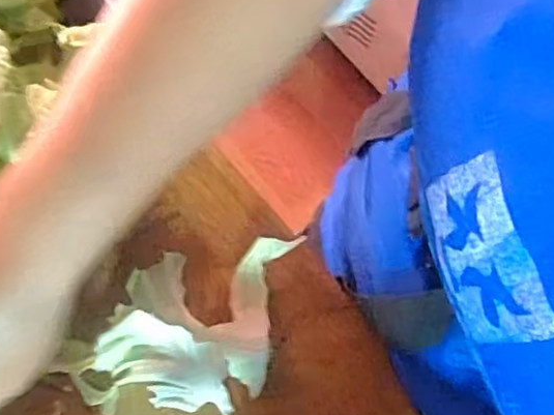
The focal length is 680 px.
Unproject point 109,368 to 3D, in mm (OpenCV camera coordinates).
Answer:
(-105, 101, 417)

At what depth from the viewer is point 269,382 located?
0.43 meters

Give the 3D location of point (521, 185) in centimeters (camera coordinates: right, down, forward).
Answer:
(7.3, -0.6, 20.9)

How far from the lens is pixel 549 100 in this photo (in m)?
0.20

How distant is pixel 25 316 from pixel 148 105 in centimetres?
11.0

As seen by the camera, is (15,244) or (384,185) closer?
(15,244)

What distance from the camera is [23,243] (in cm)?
29.5

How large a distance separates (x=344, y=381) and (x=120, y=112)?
238 mm

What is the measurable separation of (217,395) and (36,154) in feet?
0.66

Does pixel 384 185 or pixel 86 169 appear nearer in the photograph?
pixel 86 169

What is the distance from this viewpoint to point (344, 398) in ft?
1.42

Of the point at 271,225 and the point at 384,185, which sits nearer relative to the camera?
the point at 384,185

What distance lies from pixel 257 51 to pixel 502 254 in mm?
140

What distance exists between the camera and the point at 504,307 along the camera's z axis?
0.22 m

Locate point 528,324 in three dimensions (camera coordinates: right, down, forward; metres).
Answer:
(0.077, 0.036, 0.213)

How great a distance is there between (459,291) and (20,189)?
0.19 metres

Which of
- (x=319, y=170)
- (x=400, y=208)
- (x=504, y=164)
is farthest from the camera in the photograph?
(x=319, y=170)

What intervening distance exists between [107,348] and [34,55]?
213 millimetres

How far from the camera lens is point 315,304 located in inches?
17.79

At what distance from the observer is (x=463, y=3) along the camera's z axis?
22.9 centimetres

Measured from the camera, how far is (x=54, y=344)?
0.32 m

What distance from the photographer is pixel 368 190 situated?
44.4cm

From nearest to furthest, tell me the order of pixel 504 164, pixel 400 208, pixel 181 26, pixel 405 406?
pixel 504 164, pixel 181 26, pixel 400 208, pixel 405 406
